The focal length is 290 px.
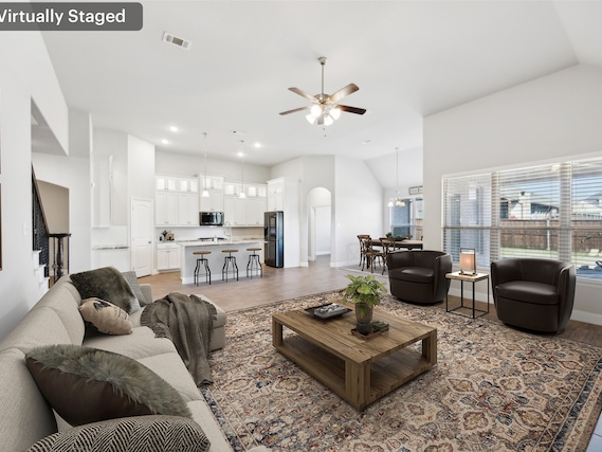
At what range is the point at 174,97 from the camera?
477cm

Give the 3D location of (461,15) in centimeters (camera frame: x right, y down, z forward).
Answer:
(155, -203, 272)

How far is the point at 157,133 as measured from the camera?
6.70 metres

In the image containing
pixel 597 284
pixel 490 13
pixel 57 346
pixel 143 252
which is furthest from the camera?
pixel 143 252

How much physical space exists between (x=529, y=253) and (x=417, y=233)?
5526mm

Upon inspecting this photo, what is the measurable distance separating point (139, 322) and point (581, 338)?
14.7 ft

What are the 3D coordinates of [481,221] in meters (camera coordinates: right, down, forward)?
(2.96, -0.07, 4.60)

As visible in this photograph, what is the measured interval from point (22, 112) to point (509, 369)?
177 inches

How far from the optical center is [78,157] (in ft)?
17.5

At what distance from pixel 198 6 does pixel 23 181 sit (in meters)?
2.11

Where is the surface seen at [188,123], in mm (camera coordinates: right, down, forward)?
(-2240, -2068, 5974)

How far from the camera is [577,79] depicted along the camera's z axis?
350 centimetres

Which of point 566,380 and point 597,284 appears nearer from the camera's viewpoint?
point 566,380

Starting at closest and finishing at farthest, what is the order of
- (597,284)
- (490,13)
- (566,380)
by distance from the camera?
(566,380) < (490,13) < (597,284)

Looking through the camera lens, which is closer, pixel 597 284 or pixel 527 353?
pixel 527 353

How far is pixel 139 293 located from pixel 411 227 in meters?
8.61

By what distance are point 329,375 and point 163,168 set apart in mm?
7812

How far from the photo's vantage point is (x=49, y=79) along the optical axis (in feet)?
11.9

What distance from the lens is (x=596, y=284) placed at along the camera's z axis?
11.3 feet

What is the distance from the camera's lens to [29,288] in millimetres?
2493

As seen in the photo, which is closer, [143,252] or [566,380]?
[566,380]

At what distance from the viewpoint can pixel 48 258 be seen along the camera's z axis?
3.71 m

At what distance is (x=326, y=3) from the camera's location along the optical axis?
2.66 meters
